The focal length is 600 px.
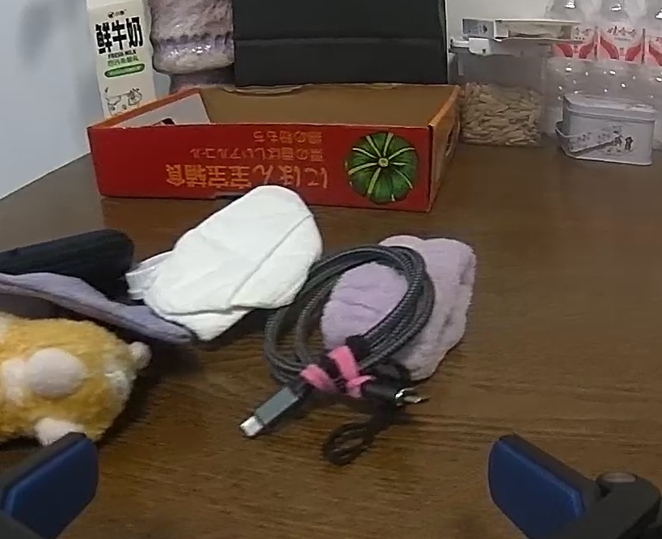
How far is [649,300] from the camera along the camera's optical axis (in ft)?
1.124

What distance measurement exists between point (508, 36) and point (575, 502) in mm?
592

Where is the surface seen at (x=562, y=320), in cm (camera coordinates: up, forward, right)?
(-2.8, 32.7, 13.3)

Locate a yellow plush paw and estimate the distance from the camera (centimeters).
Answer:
[19,378], 22.0 centimeters

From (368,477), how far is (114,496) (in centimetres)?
10.2

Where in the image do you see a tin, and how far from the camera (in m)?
(609, 131), 0.608 m

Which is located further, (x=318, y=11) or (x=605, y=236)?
(x=318, y=11)

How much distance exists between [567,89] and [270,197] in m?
0.477

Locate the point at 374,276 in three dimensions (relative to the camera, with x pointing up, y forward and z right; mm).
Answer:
(-3, 291, 21)

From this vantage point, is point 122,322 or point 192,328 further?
point 192,328

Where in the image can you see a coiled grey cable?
[359, 321]

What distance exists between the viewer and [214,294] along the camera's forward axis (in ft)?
1.018

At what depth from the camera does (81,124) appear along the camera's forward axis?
943 mm

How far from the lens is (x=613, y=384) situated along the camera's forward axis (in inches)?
10.68

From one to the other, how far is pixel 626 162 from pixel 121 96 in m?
0.617

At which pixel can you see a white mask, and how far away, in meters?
(250, 261), 0.327 meters

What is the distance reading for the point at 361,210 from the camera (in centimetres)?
48.9

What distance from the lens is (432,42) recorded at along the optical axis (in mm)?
637

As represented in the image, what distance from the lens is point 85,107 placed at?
92.5cm

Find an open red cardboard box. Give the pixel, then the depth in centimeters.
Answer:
(270, 163), 50.0 centimeters

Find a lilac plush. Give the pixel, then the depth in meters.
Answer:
(453, 287), 0.297 meters

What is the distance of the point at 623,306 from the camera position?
336 mm

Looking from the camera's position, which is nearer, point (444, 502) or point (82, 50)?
point (444, 502)
